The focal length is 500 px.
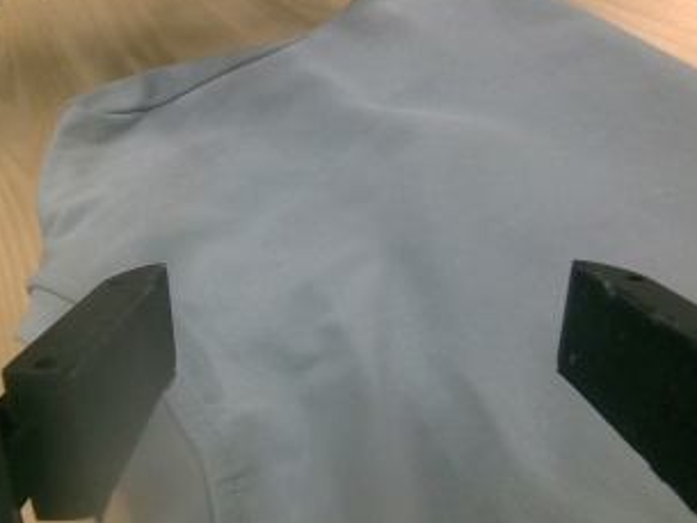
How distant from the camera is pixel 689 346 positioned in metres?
0.072

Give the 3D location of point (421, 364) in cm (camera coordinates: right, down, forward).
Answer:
(2.2, 3.1, 15.2)

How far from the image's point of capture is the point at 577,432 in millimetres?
137

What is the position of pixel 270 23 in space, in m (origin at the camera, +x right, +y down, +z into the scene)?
(-0.045, -0.138, 0.284)

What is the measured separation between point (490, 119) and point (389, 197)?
0.062 m

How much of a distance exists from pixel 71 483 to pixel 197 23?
289mm

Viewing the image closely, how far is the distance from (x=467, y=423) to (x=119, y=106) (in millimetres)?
190

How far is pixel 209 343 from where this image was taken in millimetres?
160

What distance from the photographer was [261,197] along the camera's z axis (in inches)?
7.78

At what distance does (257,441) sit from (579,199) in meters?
0.140

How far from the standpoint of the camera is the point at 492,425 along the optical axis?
140 millimetres

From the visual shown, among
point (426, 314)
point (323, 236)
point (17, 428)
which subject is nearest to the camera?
point (17, 428)

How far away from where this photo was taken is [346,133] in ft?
0.709

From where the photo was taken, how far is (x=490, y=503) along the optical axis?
12.8 cm

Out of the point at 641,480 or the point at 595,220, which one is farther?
the point at 595,220

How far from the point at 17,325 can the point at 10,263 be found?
1.28 inches

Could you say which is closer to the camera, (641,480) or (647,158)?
(641,480)

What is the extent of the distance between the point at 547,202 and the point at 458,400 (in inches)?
3.33

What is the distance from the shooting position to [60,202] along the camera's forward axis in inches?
7.53

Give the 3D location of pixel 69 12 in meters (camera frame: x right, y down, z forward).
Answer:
(-0.185, -0.165, 0.316)

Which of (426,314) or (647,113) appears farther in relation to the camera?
(647,113)

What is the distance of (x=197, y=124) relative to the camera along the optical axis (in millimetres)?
227

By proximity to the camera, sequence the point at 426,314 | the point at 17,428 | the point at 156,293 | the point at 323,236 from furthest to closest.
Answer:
1. the point at 323,236
2. the point at 426,314
3. the point at 156,293
4. the point at 17,428
